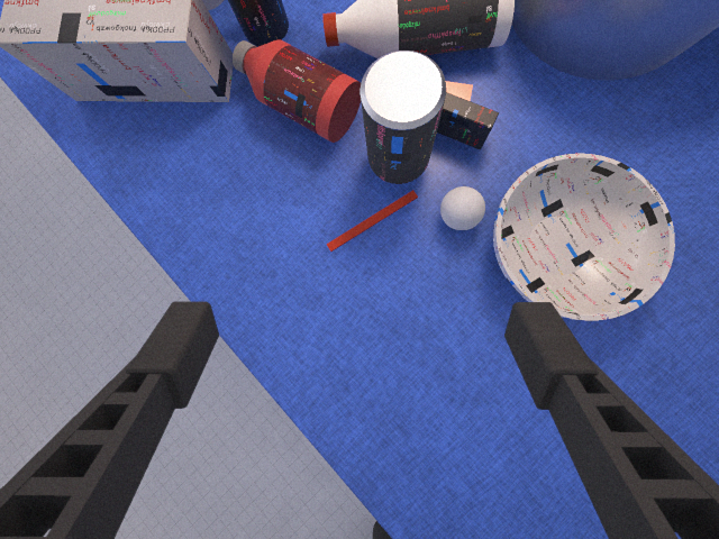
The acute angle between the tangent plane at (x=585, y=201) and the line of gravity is 58 deg.
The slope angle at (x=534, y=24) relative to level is 83 deg.
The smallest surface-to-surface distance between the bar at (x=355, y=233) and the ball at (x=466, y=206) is 2.8 centimetres.
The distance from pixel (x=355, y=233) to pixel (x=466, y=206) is 11.5 centimetres.
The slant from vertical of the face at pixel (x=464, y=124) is 1 deg.
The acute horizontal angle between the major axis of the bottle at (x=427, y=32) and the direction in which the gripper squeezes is 4 deg.
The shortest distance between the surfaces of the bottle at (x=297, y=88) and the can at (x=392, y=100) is 3.1 centimetres.
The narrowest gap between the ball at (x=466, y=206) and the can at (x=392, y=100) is 3.6 centimetres.
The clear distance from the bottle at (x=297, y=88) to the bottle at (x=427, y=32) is 2.3 centimetres.
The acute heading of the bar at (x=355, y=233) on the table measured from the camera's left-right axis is 32 deg.
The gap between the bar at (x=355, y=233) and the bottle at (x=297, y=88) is 8.7 centimetres.
